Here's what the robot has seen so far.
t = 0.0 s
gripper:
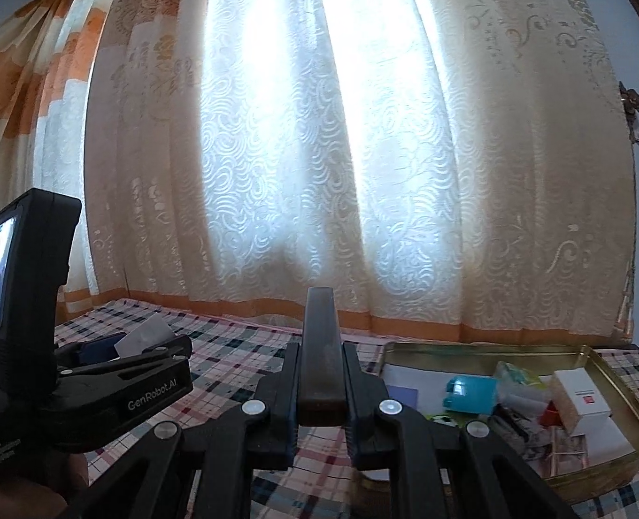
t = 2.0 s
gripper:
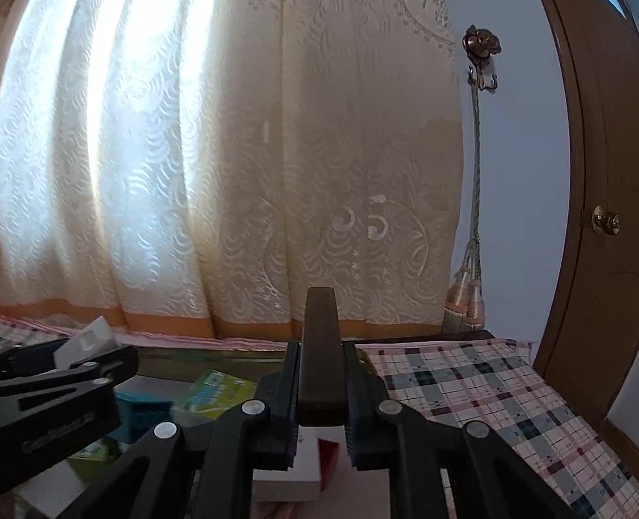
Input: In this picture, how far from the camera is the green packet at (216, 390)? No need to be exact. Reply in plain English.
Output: In camera coordinates, the green packet at (216, 390) has a depth of 196 mm.
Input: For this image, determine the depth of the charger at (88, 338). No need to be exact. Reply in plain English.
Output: The distance between the lens and the charger at (88, 338) is 129 mm.
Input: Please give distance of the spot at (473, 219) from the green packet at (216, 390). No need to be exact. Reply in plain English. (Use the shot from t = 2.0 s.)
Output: The straight-line distance between the spot at (473, 219) and the green packet at (216, 390) is 395 mm.
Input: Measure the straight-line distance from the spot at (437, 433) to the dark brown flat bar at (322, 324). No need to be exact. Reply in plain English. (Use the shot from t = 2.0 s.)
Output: A string stretched from the spot at (437, 433) to the dark brown flat bar at (322, 324) would measure 69 mm.
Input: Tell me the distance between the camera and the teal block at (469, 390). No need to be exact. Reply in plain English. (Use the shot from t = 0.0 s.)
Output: The z-distance from the camera to the teal block at (469, 390) is 200 mm.
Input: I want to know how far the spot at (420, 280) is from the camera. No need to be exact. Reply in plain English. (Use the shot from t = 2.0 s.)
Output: In camera coordinates, the spot at (420, 280) has a depth of 348 mm.
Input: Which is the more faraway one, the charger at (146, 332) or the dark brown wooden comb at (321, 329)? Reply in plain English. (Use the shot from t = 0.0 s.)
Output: Between the charger at (146, 332) and the dark brown wooden comb at (321, 329), the object deeper in the scene is the charger.
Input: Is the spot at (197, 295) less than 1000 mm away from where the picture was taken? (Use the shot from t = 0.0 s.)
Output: yes
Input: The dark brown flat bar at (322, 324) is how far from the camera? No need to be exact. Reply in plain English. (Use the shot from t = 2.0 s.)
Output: The camera's distance to the dark brown flat bar at (322, 324) comes out to 122 mm.
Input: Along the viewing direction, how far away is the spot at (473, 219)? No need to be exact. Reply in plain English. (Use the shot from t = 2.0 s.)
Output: From where the picture was taken, the spot at (473, 219) is about 384 mm away.
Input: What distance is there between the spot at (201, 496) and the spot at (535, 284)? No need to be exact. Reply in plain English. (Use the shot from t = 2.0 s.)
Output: The Euclidean distance from the spot at (201, 496) to the spot at (535, 284) measures 594 mm.
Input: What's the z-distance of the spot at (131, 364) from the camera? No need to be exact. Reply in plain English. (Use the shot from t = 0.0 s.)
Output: Measured from the camera, the spot at (131, 364) is 114 mm away.
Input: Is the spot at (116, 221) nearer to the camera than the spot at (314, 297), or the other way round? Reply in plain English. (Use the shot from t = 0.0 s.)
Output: Of the spot at (314, 297) and the spot at (116, 221), nearest the camera position is the spot at (314, 297).
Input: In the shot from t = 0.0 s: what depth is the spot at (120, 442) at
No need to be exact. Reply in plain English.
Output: The estimated depth of the spot at (120, 442) from the camera is 190 mm.
